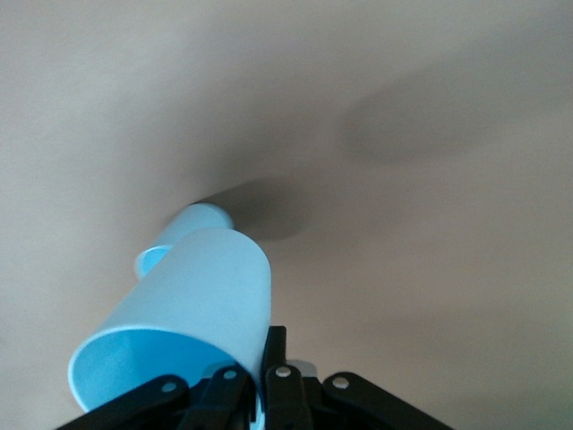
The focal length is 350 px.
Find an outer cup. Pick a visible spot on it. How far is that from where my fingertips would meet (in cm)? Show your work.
Where the fingertips would meet: at (265, 342), depth: about 16.4 cm
Outer cup: at (195, 315), depth: about 12.0 cm
Ahead = object depth - fingertip depth = 12.0 - 16.4 = -4.4 cm
Right of the fingertips: about -2.2 cm
Down from the fingertips: about -2.5 cm
Straight-line distance = sqrt(ahead^2 + right^2 + down^2) = sqrt((-4.4)^2 + (-2.2)^2 + (-2.5)^2) = 5.5 cm
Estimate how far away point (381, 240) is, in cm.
36.6
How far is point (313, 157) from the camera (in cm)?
32.0
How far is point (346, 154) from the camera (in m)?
0.31
